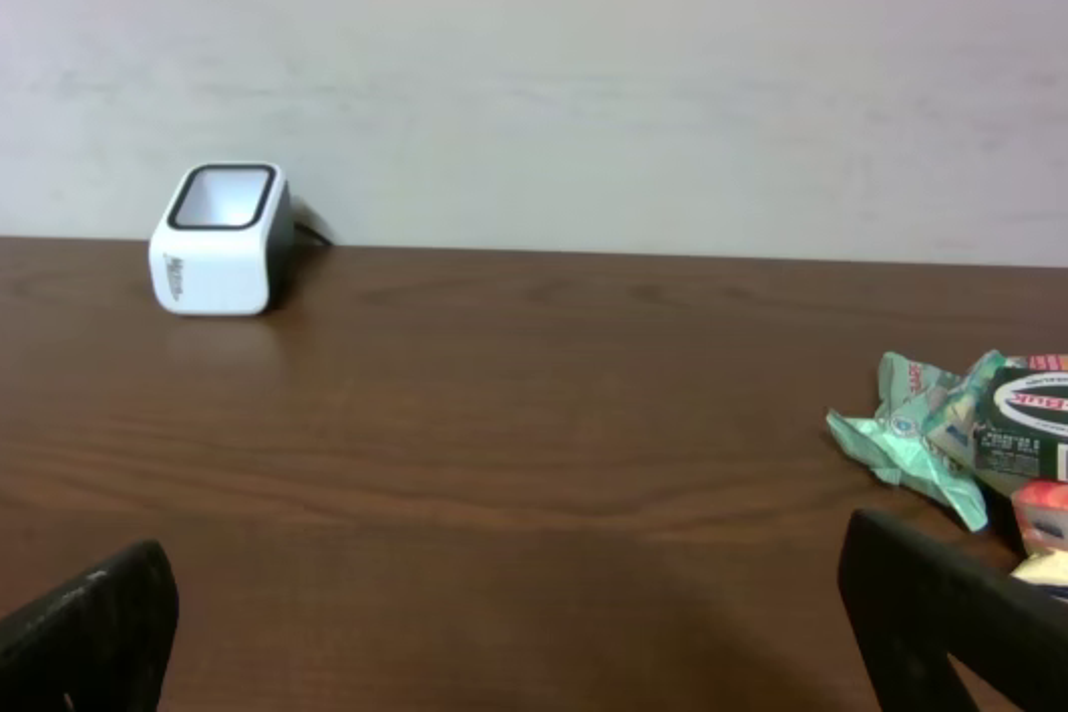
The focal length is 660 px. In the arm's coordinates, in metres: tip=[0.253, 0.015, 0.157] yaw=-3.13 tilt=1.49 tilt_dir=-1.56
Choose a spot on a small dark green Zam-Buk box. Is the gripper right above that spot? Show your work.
Small dark green Zam-Buk box: pixel (1056, 419)
Spot straight below the gripper: below the image
Offset right in the image ≈ 0.256 m
Offset up in the image ≈ 0.175 m
Image right, in the arm's axes = (cos(yaw), sin(yaw)) = (cos(-3.13), sin(-3.13)) = (-1.000, -0.012)
Image up, in the arm's axes = (-sin(yaw), cos(yaw)) = (0.012, -1.000)
Move = offset right * image right + offset up * image up = 0.256 * (-1.000, -0.012) + 0.175 * (0.012, -1.000) = (-0.254, -0.178) m
New position = tip + move = (0.253, 0.015) + (-0.254, -0.178) = (-0.001, -0.163) m
Length of the move = sqrt((-0.254)^2 + (-0.178)^2) = 0.310 m
Lined up (within 0.02 m)? 0.310 >= 0.02, so no
